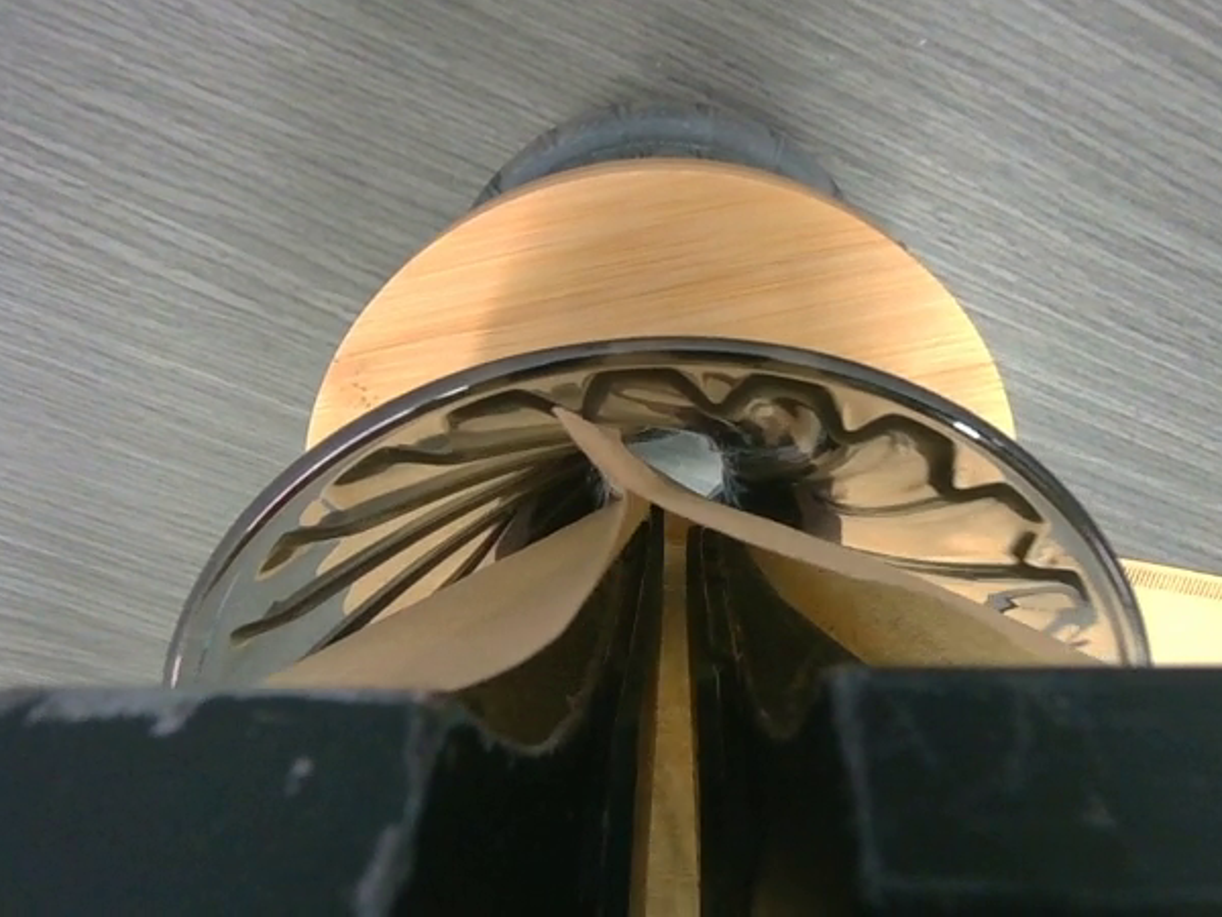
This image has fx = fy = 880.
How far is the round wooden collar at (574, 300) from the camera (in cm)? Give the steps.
Real span ≈ 8.7 cm
Opposite edges: (369, 304), (950, 295)
Span in the image = sqrt((950 - 369)^2 + (304 - 295)^2) = 581 px
Depth = focal length * real span / span in the image = 880 * 8.7 / 581 = 13.2 cm
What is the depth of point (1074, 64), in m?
0.22
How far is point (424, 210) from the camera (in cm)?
22.9
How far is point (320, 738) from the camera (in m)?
0.03
